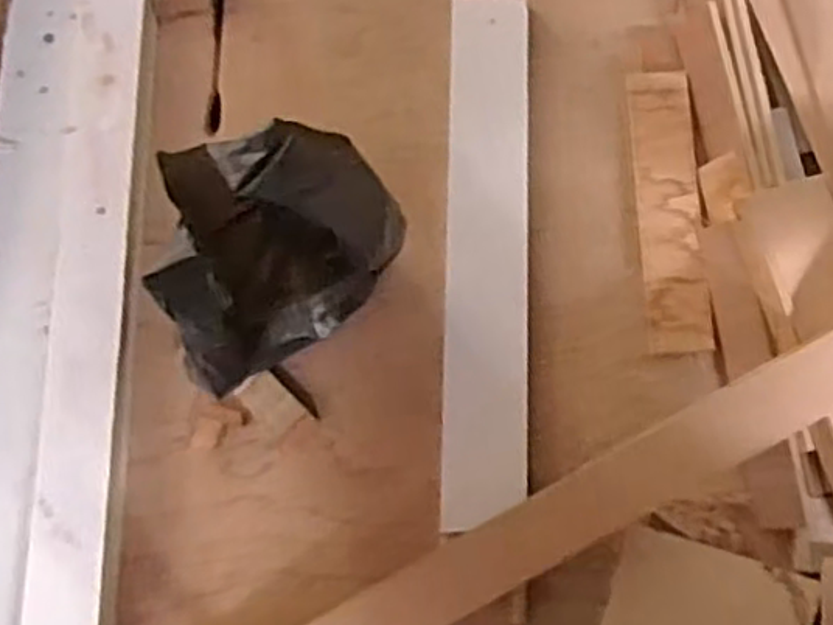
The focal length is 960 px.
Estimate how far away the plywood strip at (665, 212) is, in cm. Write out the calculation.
Endpoints: (654, 71), (683, 357)
Real size ≈ 23.2 cm
Size in pixels = √((683 - 654)² + (357 - 71)²) = 287 px
Depth = focal length × real size / size in pixels = 960 × 23.2 / 287 = 77.6 cm
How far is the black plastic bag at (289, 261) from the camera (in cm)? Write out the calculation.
Endpoints: (280, 119), (280, 382)
Real size ≈ 18.4 cm
Size in pixels = 382 - 119 = 263 px
Depth = focal length × real size / size in pixels = 960 × 18.4 / 263 = 67.2 cm
